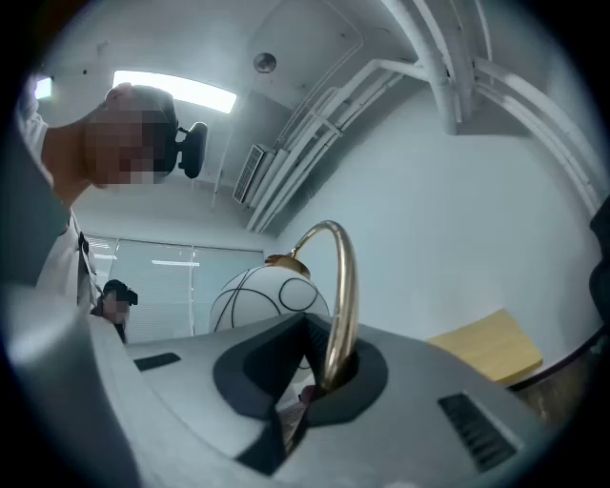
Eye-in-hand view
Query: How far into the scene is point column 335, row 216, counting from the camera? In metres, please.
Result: Approximately 1.69 meters.
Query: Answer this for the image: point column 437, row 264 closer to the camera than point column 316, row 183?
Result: Yep.
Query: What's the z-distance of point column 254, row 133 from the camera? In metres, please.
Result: Approximately 1.74 meters.
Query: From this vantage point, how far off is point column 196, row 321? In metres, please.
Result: Approximately 1.48 meters.
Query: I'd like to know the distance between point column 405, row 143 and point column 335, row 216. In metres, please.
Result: Approximately 1.08 meters.
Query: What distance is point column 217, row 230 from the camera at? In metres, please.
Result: Approximately 2.22 meters.
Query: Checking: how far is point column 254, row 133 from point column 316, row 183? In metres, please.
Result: Approximately 1.20 meters.
